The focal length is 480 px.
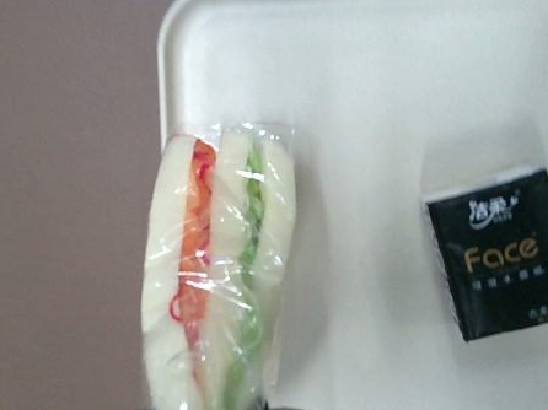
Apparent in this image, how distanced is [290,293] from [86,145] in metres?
0.14

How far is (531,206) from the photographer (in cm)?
21.3

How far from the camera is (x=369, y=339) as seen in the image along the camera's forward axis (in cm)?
25.8

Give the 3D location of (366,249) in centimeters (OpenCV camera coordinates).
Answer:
(4.8, 2.4, 25.1)

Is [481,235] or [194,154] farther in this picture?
[481,235]

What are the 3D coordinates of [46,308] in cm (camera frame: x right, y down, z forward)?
(-13.9, 6.3, 27.9)

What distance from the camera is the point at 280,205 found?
173 mm

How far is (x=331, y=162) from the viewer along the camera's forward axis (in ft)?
0.81

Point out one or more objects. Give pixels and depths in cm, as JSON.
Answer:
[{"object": "sandwich", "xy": [214, 296], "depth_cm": 14.2}, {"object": "black pack", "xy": [500, 254], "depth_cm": 21.6}]

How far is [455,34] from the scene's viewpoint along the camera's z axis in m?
0.23

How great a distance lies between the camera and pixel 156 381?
0.421 ft

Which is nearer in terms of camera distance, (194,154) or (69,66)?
(194,154)

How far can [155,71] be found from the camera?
25.2 cm

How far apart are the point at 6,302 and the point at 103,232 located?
0.268 feet

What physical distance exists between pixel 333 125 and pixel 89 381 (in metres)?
0.21

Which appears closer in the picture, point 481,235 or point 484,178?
point 481,235

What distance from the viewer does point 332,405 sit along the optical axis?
0.871ft

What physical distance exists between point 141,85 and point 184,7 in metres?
0.05
